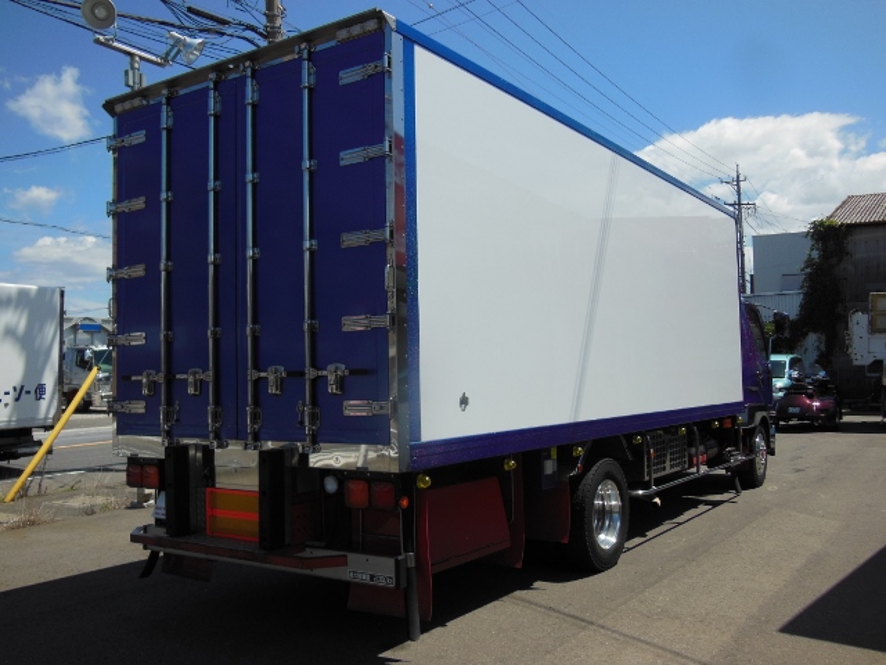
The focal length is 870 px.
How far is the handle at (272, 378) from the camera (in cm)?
500.0
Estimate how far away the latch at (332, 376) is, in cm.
468.9
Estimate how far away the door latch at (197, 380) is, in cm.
523.5
